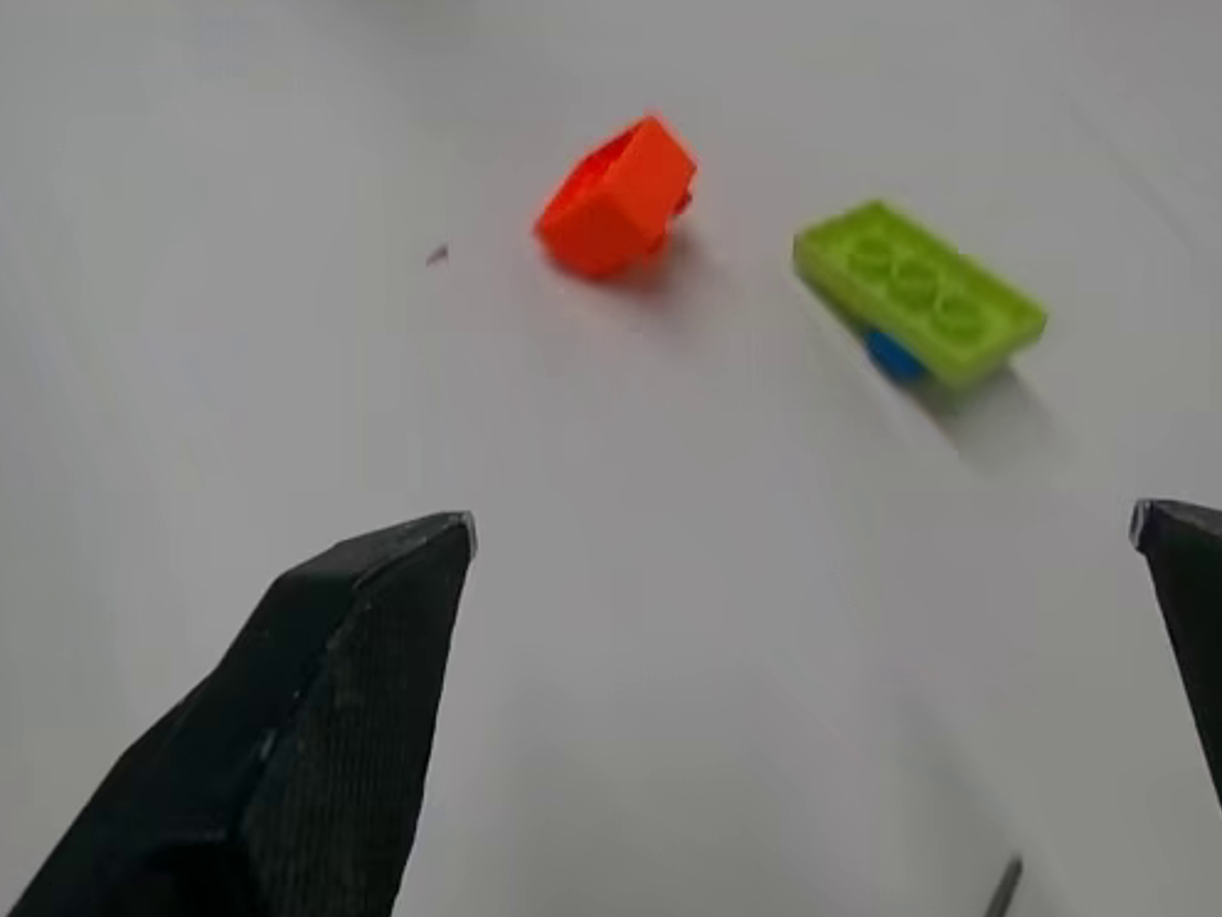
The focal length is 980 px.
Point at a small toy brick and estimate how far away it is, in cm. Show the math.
Location: (614, 205)
Edge pixels: (566, 265), (683, 148)
Span in the image = √((683 - 566)² + (265 - 148)²) = 165 px
Real span ≈ 4.2 cm
Distance = focal length · real span / span in the image = 980 · 4.2 / 165 = 24.9 cm
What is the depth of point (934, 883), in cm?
19.5
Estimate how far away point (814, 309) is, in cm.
26.6
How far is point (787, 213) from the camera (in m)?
0.282
